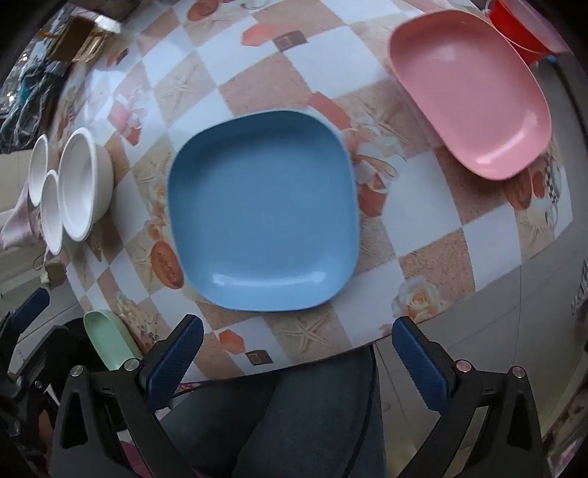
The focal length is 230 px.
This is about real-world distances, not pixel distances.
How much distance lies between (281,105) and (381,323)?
0.23 metres

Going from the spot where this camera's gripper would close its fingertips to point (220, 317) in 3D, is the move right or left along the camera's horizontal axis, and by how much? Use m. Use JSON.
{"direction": "left", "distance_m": 0.091}

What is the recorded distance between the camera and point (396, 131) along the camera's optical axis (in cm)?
15.6

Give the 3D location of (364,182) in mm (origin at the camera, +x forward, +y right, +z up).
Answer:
(174, 56, 54)

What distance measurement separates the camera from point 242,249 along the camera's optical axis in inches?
8.35

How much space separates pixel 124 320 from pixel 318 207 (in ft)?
1.32

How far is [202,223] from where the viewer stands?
0.21m

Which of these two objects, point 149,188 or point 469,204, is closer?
point 469,204

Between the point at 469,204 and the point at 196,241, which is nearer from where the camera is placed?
the point at 469,204

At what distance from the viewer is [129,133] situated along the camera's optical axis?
0.690 ft

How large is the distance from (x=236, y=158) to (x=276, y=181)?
0.04 meters

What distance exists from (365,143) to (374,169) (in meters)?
0.02

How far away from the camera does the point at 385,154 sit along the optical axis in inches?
6.49

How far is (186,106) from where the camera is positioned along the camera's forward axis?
0.19m

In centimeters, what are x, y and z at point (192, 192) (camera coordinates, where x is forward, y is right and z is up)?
(20.2, -10.2, 5.6)

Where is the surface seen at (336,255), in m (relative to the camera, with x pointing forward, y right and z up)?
(0.192, 0.034, -0.005)

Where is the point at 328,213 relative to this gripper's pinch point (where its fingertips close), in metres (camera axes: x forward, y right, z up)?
(0.056, 0.026, 0.066)

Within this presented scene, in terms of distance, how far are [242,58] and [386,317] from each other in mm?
295

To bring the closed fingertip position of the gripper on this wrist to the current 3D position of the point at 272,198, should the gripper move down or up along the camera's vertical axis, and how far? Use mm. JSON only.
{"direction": "up", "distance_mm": 81}

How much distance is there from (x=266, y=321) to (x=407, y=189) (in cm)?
19.1

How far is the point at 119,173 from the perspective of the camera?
0.23 m

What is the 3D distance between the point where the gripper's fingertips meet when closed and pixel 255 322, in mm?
128

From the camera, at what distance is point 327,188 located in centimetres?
17.9

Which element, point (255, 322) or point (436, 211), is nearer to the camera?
point (436, 211)

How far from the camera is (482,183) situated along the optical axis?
146 mm
